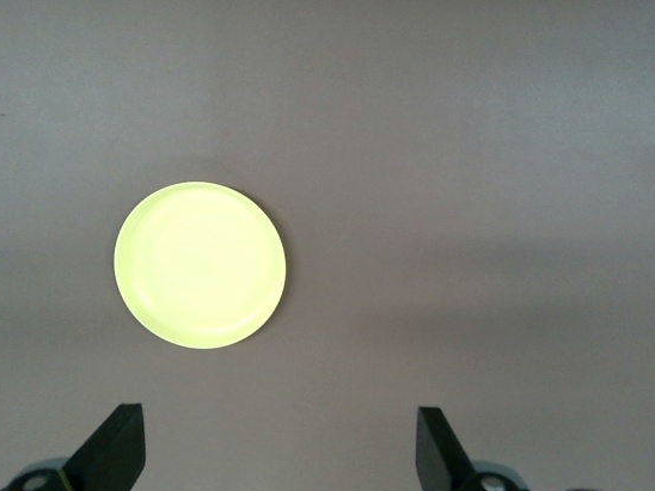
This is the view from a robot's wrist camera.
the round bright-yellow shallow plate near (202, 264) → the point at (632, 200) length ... 19 inches
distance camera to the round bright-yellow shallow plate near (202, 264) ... 20 inches
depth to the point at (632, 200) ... 20 inches
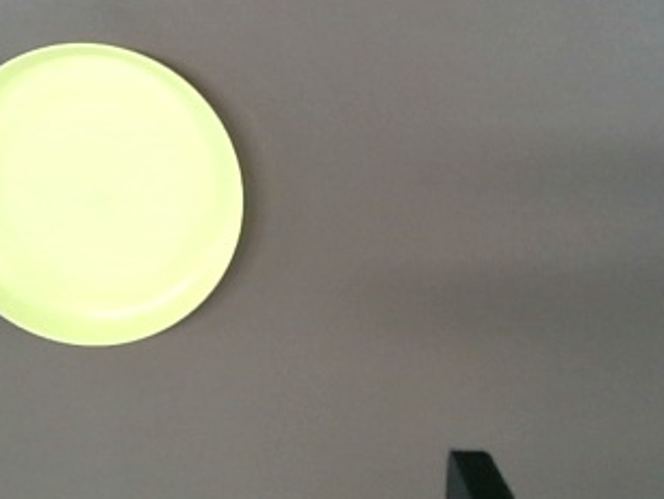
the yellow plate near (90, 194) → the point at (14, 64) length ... 4 inches
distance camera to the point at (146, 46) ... 19 inches
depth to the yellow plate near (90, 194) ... 20 inches
